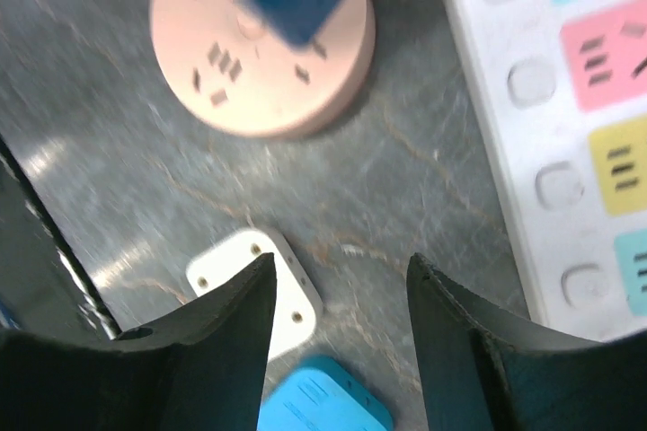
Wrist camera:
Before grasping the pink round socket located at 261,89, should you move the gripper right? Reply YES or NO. NO
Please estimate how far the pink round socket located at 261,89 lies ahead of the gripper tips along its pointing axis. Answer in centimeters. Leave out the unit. 7.0
